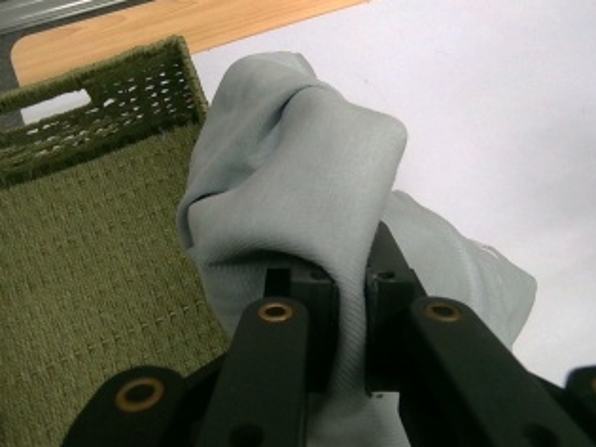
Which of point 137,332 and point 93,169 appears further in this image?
point 93,169

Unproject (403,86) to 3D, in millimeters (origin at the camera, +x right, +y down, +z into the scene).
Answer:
(120, -156, 466)

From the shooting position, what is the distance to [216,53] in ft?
1.477

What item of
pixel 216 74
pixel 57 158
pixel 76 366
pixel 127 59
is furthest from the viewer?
pixel 216 74

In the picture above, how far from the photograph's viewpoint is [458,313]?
0.240ft

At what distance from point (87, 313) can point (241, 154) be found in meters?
0.317

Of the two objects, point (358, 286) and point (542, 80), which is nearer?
point (358, 286)

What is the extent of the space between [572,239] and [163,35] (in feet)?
1.670

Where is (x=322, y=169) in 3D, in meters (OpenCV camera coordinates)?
(0.006, -0.013, 0.096)

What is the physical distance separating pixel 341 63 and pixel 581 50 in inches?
12.04

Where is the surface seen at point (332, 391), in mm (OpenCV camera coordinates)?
(7, 36, 87)

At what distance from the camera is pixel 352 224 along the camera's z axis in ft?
0.297

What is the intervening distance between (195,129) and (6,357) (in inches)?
10.54

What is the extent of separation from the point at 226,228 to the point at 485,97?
46.7 cm

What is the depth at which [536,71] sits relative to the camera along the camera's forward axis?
1.613 feet

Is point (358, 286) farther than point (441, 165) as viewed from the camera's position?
No

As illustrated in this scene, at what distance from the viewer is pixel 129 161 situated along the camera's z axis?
40.4cm

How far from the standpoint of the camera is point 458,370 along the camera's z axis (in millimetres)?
58

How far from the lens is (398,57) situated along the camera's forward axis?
1.557ft

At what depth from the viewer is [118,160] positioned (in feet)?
1.324

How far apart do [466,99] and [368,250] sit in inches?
17.54

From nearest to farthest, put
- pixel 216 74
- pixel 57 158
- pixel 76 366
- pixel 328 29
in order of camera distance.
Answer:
pixel 76 366
pixel 57 158
pixel 216 74
pixel 328 29

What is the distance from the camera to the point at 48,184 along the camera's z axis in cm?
39.1
